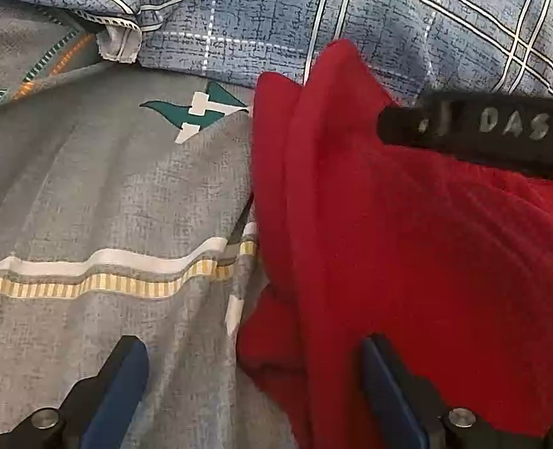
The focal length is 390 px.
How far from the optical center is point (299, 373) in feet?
0.38

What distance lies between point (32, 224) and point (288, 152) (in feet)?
0.36

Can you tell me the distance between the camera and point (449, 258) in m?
0.15

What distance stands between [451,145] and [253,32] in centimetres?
18.7

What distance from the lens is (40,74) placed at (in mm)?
154

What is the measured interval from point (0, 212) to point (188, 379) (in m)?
0.11

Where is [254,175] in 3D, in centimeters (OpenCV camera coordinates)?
(-0.9, -2.1, 16.5)

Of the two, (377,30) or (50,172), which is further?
(377,30)

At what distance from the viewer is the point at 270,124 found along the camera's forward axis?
0.17 m

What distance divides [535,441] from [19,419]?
0.15 metres

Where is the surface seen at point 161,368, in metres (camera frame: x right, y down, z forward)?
(-0.036, 0.045, 0.112)

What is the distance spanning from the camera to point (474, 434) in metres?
0.07

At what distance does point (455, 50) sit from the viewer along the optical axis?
0.23m

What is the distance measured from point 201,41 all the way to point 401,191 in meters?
0.17

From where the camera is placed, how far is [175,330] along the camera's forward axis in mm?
120

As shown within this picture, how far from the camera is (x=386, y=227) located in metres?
0.14

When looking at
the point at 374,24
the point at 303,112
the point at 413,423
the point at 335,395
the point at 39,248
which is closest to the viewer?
the point at 413,423

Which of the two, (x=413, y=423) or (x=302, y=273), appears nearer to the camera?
(x=413, y=423)

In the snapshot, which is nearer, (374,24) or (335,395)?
(335,395)

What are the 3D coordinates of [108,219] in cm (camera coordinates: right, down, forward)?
(-6.7, -0.2, 14.4)

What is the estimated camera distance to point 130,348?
0.10 metres

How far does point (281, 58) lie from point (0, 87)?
7.22 inches

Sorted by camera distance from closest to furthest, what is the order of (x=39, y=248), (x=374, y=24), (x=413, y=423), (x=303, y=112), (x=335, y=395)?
(x=413, y=423) < (x=335, y=395) < (x=39, y=248) < (x=303, y=112) < (x=374, y=24)
